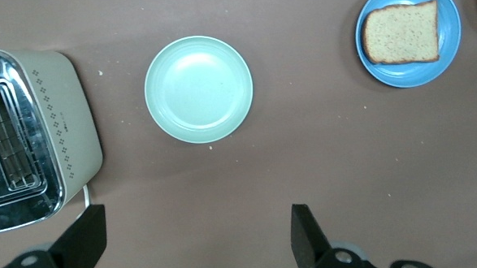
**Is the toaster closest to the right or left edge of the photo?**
left

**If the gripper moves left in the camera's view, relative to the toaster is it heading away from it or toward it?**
toward it

